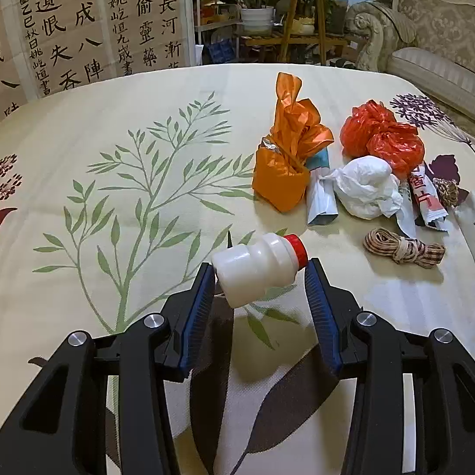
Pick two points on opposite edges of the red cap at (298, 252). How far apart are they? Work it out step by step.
Physical size ≈ 1.6 cm
Edges: (290, 234), (305, 265)
Size in the image = √((305 − 290)² + (265 − 234)²) = 34 px
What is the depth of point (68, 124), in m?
0.27
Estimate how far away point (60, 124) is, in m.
0.27
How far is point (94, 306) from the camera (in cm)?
12.7
